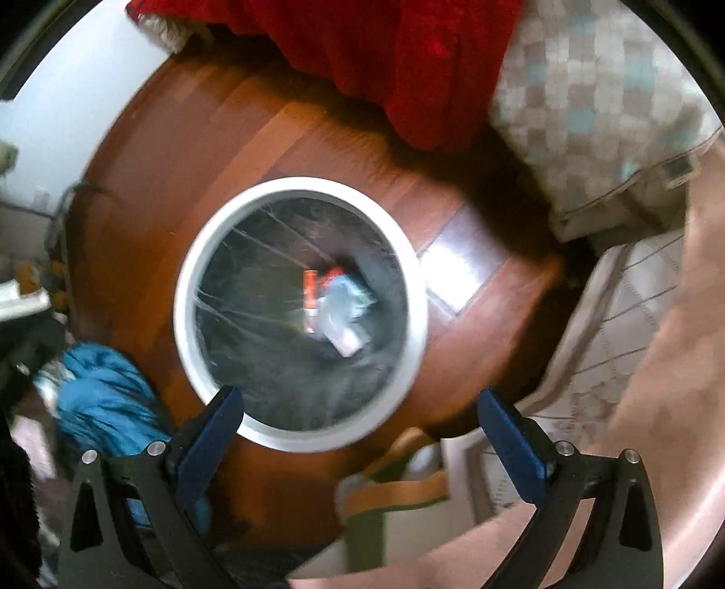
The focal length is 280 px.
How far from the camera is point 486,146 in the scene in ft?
1.50

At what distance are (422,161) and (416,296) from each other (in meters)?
0.40

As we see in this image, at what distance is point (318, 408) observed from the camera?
0.28m

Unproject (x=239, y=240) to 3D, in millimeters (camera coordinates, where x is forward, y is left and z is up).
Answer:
(284, 132, 74)

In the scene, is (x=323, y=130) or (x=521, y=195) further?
(x=323, y=130)

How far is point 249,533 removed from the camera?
53.5 cm

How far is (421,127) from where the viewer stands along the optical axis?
358 mm

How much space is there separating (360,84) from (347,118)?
143mm

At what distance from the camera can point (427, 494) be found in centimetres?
25.8

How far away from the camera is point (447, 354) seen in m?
0.47

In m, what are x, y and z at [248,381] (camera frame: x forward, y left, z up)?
(0.300, 0.128, -0.086)

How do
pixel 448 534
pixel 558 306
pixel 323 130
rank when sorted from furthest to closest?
pixel 323 130
pixel 558 306
pixel 448 534

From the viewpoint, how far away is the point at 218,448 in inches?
3.11

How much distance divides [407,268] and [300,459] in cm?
48.3

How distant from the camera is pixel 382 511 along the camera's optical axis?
0.25m

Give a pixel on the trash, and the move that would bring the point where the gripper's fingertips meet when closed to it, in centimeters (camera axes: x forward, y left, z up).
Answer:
(338,304), offset (32.0, 3.5, 4.2)

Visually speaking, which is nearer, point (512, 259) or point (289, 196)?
point (289, 196)

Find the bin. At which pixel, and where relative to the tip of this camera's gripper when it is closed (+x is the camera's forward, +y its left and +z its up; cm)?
(419, 299), offset (7.5, -4.4, 4.2)

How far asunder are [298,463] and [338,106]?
78.6cm
